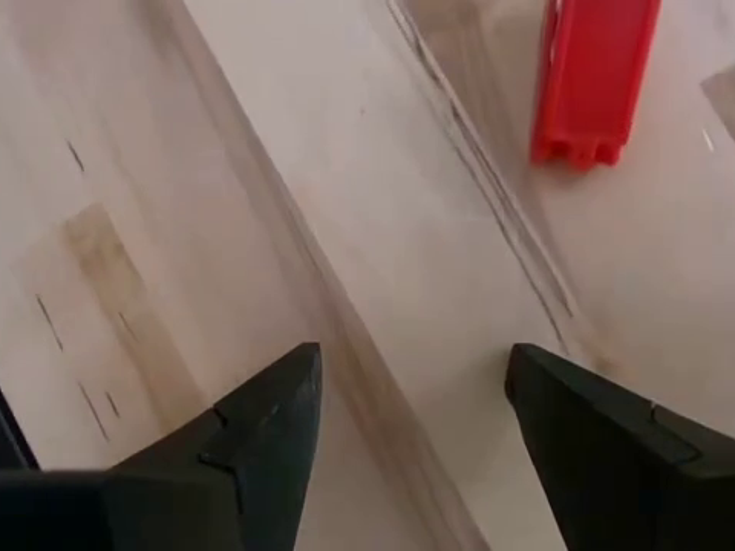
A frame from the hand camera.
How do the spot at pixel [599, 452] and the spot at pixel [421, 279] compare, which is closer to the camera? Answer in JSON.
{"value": "spot at pixel [599, 452]"}
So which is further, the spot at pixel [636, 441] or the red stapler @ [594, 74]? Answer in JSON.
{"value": "red stapler @ [594, 74]"}
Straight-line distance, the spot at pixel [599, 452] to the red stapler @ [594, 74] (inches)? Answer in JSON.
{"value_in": 2.6}
